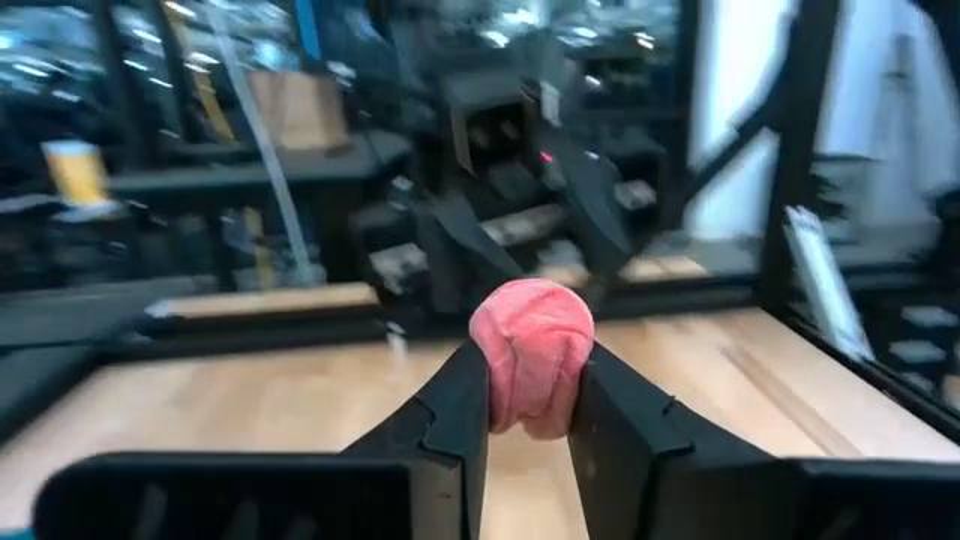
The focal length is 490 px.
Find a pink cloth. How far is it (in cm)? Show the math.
Location: (531, 357)
Edges: (486, 359), (587, 359)
Size in the image = 587 - 486 = 101 px
Real size ≈ 1.9 cm
Depth = focal length · real size / size in the image = 490 · 1.9 / 101 = 9.2 cm
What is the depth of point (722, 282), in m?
0.560
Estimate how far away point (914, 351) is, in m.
0.540
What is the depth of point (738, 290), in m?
0.544
